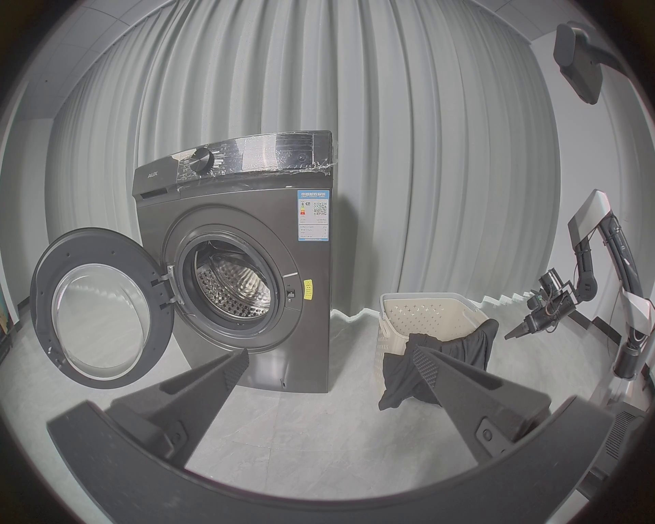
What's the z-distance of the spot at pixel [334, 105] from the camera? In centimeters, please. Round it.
73 centimeters.

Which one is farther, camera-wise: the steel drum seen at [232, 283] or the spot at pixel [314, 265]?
My answer is the steel drum seen at [232, 283].

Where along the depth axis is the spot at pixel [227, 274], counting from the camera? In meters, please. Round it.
0.68 meters.

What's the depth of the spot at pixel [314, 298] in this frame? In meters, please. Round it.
0.44 meters or so.

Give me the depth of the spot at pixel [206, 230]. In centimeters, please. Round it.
It's 39 centimeters away.

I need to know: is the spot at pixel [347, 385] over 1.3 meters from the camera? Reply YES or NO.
NO

